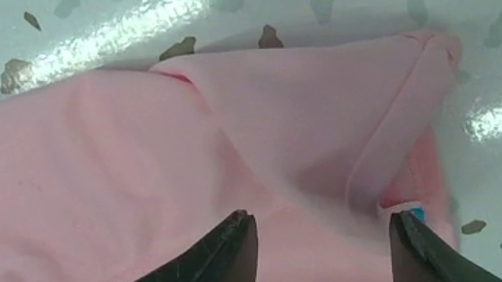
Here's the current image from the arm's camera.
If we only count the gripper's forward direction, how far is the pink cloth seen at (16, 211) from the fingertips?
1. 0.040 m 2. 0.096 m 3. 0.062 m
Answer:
3
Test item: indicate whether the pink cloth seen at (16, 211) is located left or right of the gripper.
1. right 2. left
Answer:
2
